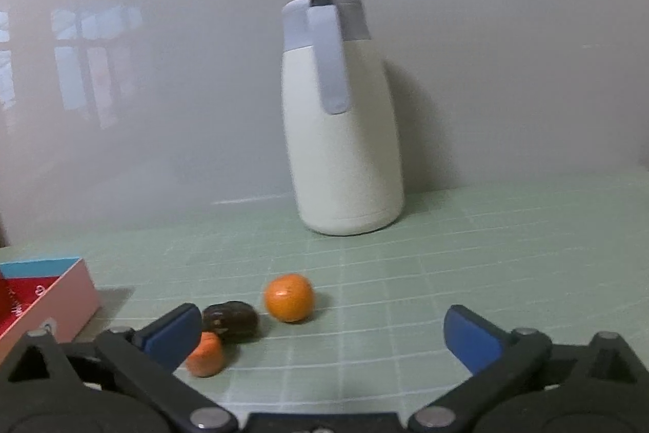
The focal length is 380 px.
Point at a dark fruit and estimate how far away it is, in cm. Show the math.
Location: (231, 321)
Opposite edges: (230, 300), (230, 343)
Size in the image = 343 - 300 = 43 px
Real size ≈ 3.1 cm
Depth = focal length * real size / size in the image = 380 * 3.1 / 43 = 27.4 cm
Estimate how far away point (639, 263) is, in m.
0.26
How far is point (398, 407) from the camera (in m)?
0.20
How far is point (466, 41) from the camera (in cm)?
44.3
